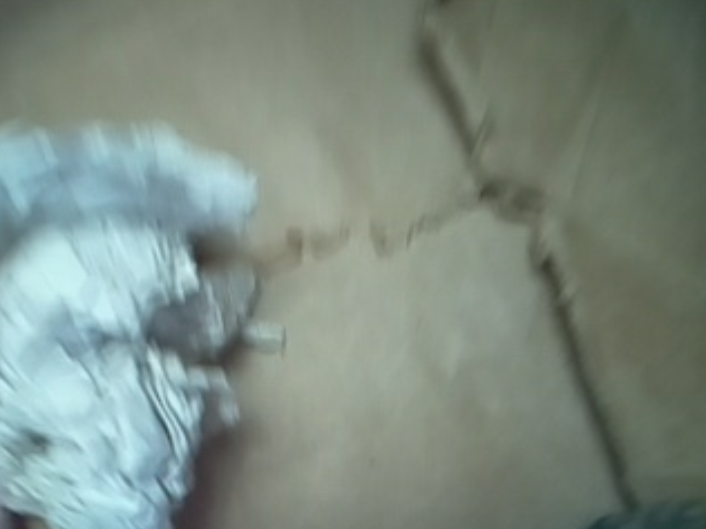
The surface at (211, 101) or the surface at (164, 226), farther from camera? the surface at (211, 101)
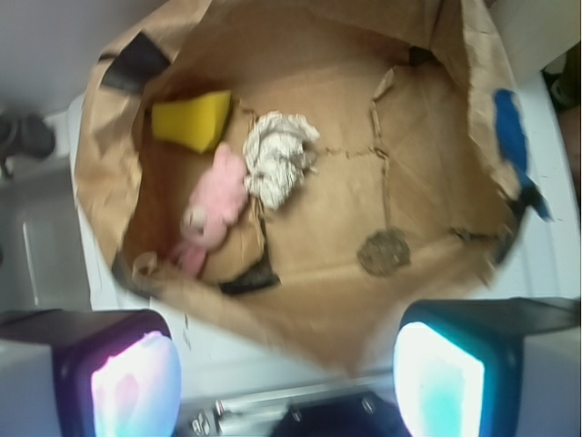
The surface at (35, 303) or the surface at (484, 118), farther from camera? the surface at (35, 303)
